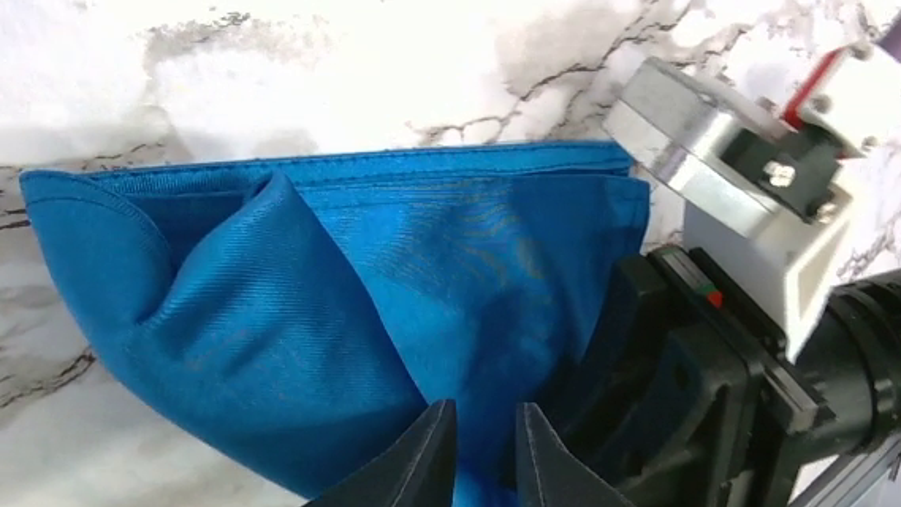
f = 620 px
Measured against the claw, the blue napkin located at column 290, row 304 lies left.
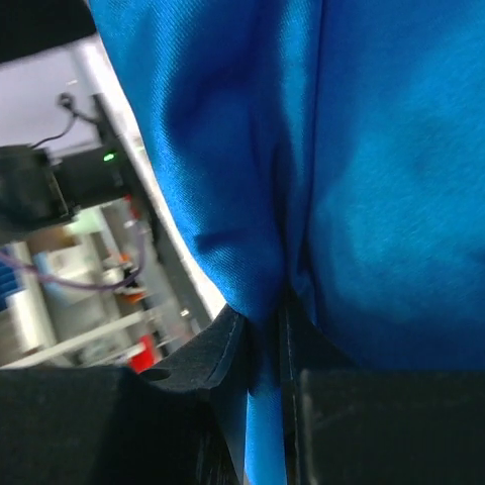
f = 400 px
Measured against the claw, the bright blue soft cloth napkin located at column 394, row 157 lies right.
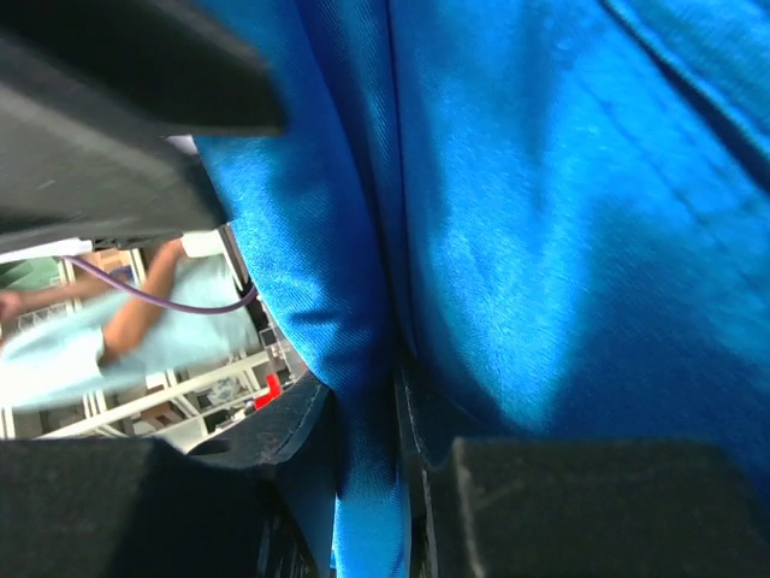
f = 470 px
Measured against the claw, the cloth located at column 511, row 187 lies right.
